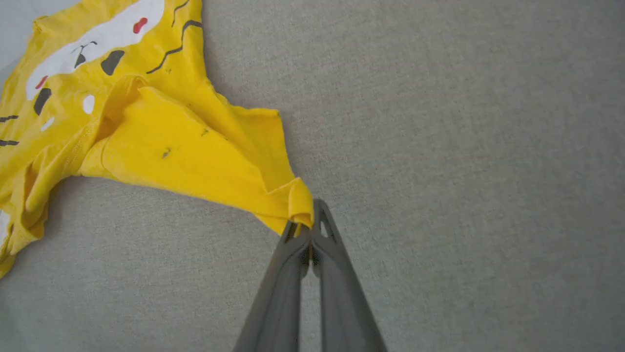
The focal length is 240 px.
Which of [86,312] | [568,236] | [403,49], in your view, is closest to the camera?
[568,236]

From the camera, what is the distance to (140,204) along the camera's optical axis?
195 millimetres

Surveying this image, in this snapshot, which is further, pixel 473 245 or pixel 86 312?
pixel 86 312

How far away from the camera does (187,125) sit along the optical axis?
0.532 ft

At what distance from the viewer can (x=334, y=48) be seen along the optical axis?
174 millimetres

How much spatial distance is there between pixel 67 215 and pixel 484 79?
0.36m

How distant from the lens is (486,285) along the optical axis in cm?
13.1

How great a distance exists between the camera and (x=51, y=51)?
0.881 ft

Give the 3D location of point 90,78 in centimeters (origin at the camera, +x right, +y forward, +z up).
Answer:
(-22.0, 22.9, 9.4)

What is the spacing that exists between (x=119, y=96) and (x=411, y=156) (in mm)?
225

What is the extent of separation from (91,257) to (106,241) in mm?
24

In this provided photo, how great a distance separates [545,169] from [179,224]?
243 millimetres

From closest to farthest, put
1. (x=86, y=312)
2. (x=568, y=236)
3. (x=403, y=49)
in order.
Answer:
(x=568, y=236), (x=403, y=49), (x=86, y=312)

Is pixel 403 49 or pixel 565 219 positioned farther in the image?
pixel 403 49

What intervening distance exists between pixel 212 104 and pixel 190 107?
1.9cm

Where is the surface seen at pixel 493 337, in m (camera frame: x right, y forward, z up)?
(0.100, 0.127, -0.090)

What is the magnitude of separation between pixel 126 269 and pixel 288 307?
205 millimetres

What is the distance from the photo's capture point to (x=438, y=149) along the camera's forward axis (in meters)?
0.14

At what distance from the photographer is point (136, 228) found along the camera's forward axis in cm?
19.4

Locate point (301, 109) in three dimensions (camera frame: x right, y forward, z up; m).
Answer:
(-0.008, 0.171, 0.046)

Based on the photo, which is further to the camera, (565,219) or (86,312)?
(86,312)

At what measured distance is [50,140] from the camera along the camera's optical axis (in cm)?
21.8

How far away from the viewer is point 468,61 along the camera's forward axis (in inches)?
5.85
